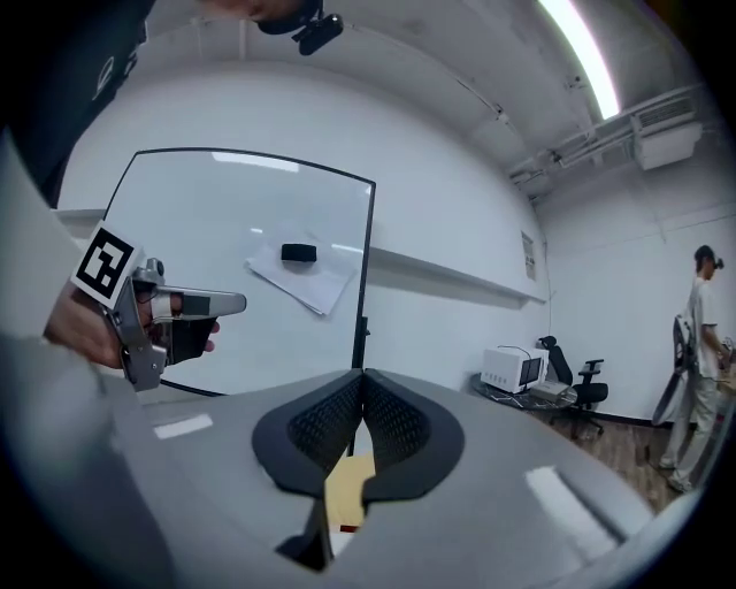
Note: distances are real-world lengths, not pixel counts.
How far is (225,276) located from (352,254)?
1.429 ft

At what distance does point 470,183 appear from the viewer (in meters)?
1.275

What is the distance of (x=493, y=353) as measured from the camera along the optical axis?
100.6 centimetres

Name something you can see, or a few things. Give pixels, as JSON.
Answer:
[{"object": "person", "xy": [697, 334]}]

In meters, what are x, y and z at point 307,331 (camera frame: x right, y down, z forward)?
(-0.199, 0.134, 0.544)

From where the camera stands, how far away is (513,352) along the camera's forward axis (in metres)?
0.892

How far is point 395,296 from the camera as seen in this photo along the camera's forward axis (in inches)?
41.18

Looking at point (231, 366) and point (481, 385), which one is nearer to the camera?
point (231, 366)

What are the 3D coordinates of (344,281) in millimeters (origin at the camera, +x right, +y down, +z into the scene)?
(-84, -34, 604)

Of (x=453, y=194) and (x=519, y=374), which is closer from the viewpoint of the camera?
(x=519, y=374)

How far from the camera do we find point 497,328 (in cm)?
143.5

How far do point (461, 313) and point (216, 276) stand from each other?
4.832 feet

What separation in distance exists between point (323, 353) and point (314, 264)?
305mm

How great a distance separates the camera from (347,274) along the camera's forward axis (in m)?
0.611

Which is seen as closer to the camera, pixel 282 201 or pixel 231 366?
pixel 231 366

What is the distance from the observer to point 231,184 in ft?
1.570

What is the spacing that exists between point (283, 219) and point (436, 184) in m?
1.079

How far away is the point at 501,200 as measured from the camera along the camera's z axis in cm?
149.0
